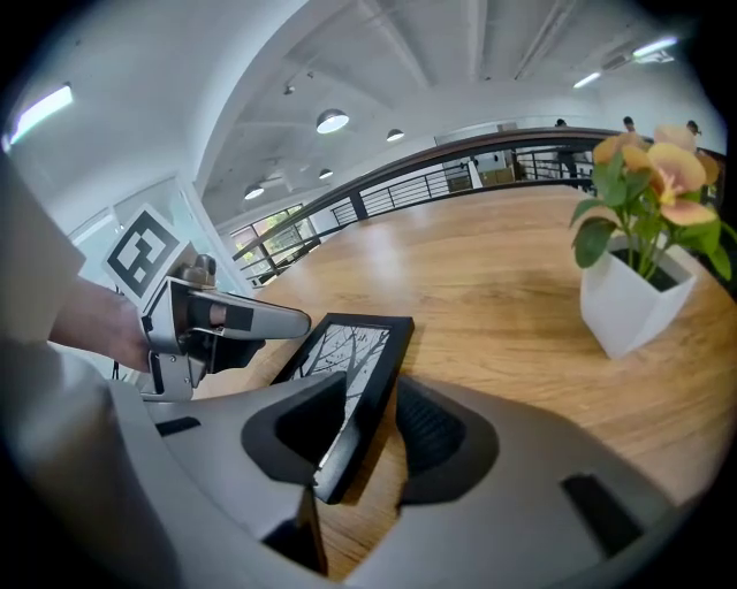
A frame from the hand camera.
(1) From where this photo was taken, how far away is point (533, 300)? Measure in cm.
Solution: 12.7
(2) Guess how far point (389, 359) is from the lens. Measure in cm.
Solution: 13.3
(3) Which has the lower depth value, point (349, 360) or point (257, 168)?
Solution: point (349, 360)
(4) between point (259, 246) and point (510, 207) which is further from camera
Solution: point (259, 246)
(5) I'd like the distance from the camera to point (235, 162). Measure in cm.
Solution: 285.8
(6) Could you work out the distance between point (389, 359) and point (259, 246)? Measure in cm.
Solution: 206.9
